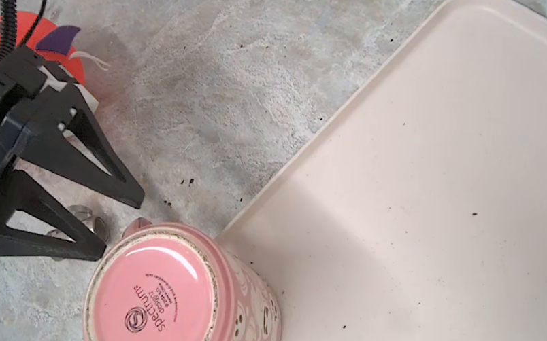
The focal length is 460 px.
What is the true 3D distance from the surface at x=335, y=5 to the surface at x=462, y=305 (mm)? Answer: 264 mm.
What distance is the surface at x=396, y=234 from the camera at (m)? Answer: 0.328 m.
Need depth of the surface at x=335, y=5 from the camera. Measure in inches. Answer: 16.7 in.
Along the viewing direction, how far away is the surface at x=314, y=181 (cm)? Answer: 36.0 cm.
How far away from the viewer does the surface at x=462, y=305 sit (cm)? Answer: 30.0 cm.
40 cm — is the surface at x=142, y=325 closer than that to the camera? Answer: Yes.
